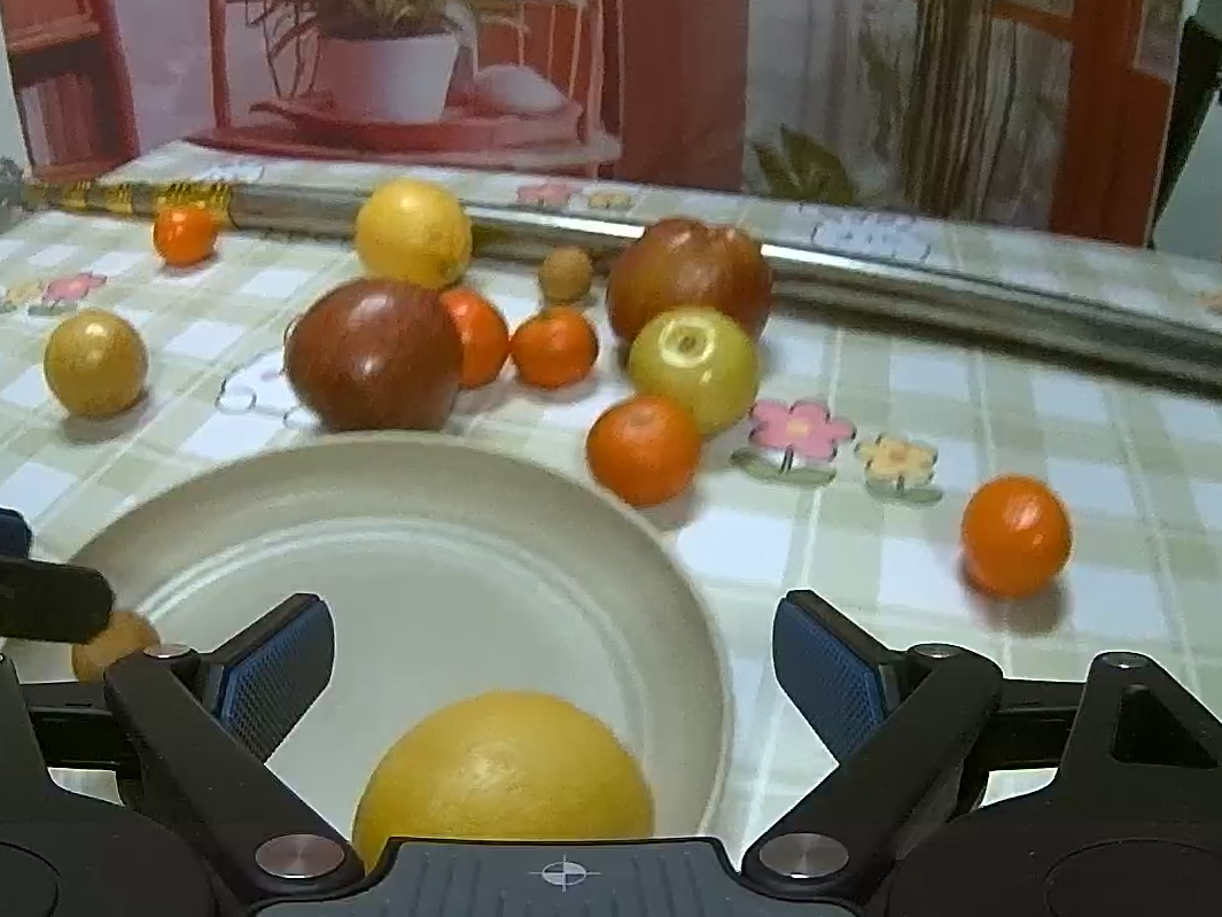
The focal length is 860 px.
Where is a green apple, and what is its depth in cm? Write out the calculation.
Location: (694, 352)
Opposite edges: (642, 327), (753, 402)
Apparent size = sqrt((753 - 642)**2 + (402 - 327)**2) = 134 px
Actual size ~ 4.7 cm
Depth = focal length * actual size / apparent size = 860 * 4.7 / 134 = 30.2 cm
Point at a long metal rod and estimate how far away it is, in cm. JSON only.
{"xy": [939, 292], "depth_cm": 36.1}
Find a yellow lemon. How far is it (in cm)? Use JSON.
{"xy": [413, 234], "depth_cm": 39.1}
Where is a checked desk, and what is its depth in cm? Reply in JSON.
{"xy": [1168, 521], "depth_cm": 25.8}
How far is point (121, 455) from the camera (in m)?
0.32
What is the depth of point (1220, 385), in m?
0.32
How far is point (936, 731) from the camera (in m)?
0.07
